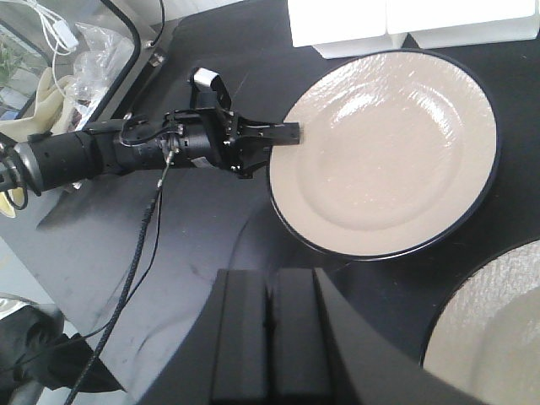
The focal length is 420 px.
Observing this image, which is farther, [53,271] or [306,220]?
[53,271]

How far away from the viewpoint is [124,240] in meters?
0.701

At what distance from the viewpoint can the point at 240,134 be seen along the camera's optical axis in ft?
1.455

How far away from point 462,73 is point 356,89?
11.7cm

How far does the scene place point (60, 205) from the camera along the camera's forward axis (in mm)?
931

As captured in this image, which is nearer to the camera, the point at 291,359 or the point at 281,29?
the point at 291,359

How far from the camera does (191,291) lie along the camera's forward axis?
0.542m

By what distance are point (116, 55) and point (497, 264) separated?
92.9 cm

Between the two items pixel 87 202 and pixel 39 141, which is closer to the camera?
pixel 39 141

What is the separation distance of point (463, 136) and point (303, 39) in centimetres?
28.6

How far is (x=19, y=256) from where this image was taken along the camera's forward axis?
0.912 m

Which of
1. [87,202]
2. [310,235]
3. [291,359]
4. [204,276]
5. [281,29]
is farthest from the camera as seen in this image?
[87,202]

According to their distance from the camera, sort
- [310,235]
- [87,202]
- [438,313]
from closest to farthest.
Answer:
[438,313], [310,235], [87,202]

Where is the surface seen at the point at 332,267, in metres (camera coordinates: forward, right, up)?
(0.438, 0.066, -0.080)

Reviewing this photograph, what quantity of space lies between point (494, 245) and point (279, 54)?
1.652ft

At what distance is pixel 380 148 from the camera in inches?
16.76

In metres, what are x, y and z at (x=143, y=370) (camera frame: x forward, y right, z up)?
(0.519, -0.155, -0.222)

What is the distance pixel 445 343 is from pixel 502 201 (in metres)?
0.150

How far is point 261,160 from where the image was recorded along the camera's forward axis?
476 mm

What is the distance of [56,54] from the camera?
0.906 meters

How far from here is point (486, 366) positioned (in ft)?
0.929

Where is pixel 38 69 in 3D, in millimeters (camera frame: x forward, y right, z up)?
(1174, -643, 336)

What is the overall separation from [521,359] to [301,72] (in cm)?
50.6
